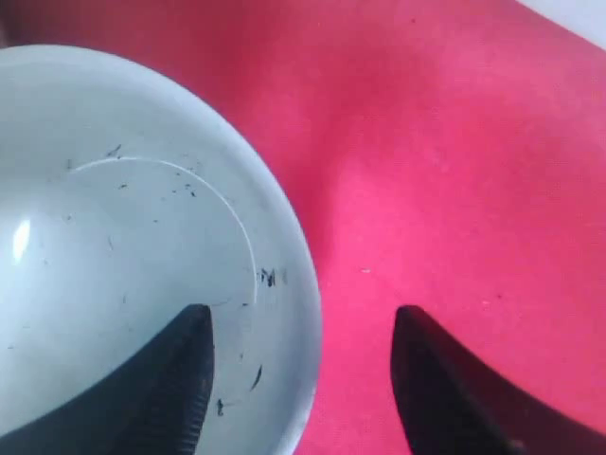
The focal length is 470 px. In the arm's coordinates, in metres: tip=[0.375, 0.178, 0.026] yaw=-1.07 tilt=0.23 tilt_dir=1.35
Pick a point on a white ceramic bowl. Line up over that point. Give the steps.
White ceramic bowl: at (142, 212)
Where the gripper would land: (307, 340)
Error right in the picture ≈ -0.061 m
Error up in the picture ≈ 0.023 m
Picture right, in the arm's axes = (cos(yaw), sin(yaw)) = (cos(-1.07), sin(-1.07)) = (0.480, -0.877)
Picture up, in the arm's axes = (-sin(yaw), cos(yaw)) = (0.877, 0.480)
Move = error right * picture right + error up * picture up = -0.061 * (0.480, -0.877) + 0.023 * (0.877, 0.480) = (-0.009, 0.065) m
Target = tip + move = (0.375, 0.178) + (-0.009, 0.065) = (0.366, 0.243) m
Length of the move = sqrt((-0.009)^2 + 0.065^2) = 0.066 m
Lined up already (within 0.02 m)? 0.066 >= 0.02, so no
